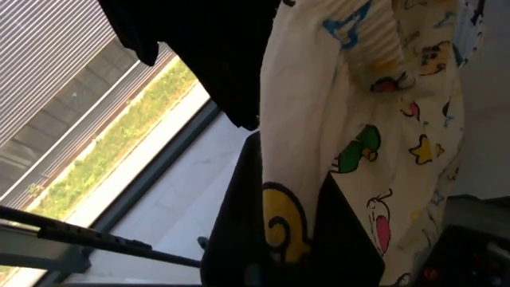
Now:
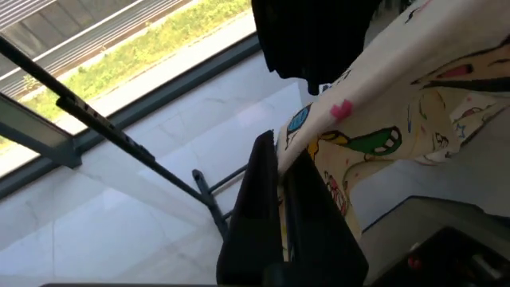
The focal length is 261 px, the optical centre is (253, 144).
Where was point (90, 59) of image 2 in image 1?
[84, 150]
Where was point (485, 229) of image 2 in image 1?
[489, 220]
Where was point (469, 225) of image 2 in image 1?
[472, 219]
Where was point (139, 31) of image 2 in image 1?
[122, 111]
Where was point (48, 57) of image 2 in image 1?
[44, 161]
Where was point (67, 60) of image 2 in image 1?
[62, 158]
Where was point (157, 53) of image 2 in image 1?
[143, 125]
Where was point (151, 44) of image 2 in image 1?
[136, 119]
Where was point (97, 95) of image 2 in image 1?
[97, 182]
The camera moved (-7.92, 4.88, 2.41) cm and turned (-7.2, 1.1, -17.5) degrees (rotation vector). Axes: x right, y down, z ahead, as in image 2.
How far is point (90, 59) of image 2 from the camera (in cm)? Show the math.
In image 1: (84, 150)
Lens distortion: small
With the camera's turn undone = (84, 150) rotated by (7.2, -1.1, 17.5) degrees = (85, 64)
Shift in x = 85 - 90 = -5 px, too small to triangulate
Depth ≈ 270.4 cm
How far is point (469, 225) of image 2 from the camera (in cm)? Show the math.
In image 1: (472, 219)
Lens distortion: small
With the camera's turn undone = (472, 219) rotated by (7.2, -1.1, 17.5) degrees = (429, 242)
Shift in x = 429 - 469 = -40 px
Pixels from centre = 429 - 253 = 176 px
Depth = (focal length * move right - pixels from centre * move ahead) / shift = (261 * (-7.92) - 176 * 2.41) / (-40) = (-2067.12 - 424.16) / (-40) = -2491.28 / (-40) = 62.3 cm
